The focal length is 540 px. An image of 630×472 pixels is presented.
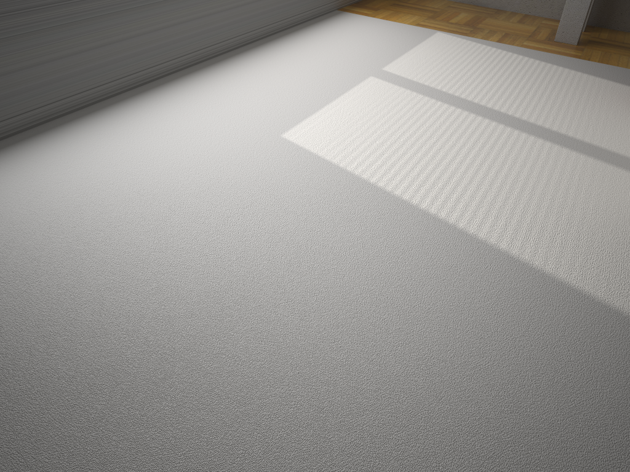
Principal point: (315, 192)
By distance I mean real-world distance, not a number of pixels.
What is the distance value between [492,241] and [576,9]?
3550 mm

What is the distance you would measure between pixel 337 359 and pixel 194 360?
17.0 inches

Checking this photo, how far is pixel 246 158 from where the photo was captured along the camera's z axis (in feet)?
8.92

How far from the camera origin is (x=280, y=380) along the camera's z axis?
1592 mm

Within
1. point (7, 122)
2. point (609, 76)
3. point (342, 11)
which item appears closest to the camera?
point (7, 122)

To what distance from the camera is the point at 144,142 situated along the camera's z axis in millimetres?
2795

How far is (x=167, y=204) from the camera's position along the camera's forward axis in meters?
2.32

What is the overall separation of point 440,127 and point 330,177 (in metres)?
0.94

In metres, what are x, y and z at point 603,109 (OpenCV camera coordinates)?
(1.93, -0.55, 3.63)

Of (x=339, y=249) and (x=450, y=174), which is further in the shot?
(x=450, y=174)

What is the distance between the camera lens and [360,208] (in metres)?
2.40

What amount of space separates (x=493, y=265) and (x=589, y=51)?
3561 millimetres

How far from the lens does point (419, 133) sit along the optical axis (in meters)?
3.12

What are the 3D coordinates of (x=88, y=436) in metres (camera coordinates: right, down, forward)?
(-0.58, 0.63, 1.40)

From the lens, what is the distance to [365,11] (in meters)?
5.52

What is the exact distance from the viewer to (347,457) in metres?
1.40

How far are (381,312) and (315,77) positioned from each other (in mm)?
2295

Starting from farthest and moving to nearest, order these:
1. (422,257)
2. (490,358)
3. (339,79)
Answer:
(339,79) → (422,257) → (490,358)

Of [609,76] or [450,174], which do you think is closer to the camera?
[450,174]

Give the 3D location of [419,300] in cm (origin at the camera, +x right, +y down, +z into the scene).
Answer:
(37, 38, 192)

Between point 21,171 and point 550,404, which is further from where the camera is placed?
point 21,171

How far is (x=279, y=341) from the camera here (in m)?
1.72

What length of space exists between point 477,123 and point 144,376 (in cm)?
246
